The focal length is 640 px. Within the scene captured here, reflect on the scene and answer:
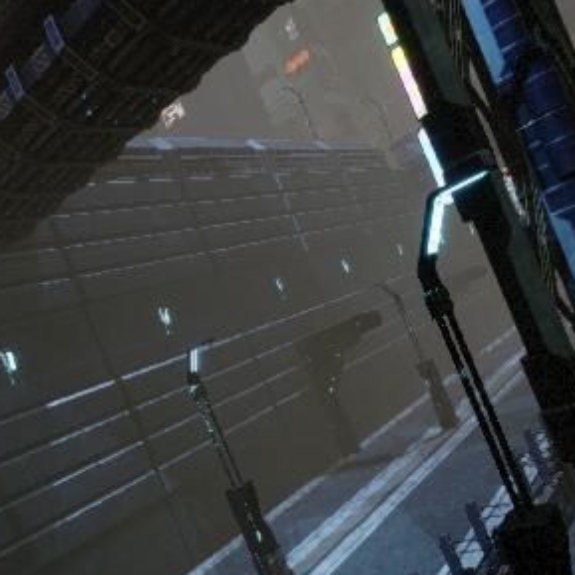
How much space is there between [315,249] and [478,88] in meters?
39.5

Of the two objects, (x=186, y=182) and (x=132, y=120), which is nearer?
(x=132, y=120)

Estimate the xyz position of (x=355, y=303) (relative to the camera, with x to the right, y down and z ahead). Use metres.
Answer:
(3.04, 0.93, 29.42)

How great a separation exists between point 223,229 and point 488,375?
14337 millimetres

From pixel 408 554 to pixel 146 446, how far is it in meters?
8.52

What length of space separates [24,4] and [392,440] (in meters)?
18.6

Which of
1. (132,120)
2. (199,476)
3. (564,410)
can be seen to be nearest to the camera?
(564,410)

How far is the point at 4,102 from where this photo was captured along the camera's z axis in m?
11.8

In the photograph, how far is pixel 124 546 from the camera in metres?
16.1

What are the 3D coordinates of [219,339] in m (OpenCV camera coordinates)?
(-2.42, 1.95, 22.35)

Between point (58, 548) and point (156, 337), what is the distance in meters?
7.25

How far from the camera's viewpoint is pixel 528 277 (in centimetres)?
722

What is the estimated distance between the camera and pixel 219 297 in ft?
75.1

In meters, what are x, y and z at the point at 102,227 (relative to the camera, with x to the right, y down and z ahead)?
(-5.70, -1.69, 19.71)

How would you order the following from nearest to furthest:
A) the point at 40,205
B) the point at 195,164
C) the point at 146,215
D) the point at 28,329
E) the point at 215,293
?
the point at 40,205
the point at 28,329
the point at 146,215
the point at 215,293
the point at 195,164

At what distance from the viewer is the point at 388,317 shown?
3135 cm

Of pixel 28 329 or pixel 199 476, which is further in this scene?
pixel 199 476

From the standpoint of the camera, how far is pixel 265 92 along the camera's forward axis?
7428 cm

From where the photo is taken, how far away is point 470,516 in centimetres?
1042

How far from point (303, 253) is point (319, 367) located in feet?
18.8

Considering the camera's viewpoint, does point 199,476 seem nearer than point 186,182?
Yes

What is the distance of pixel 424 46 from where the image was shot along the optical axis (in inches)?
296

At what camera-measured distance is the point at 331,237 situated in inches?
1179
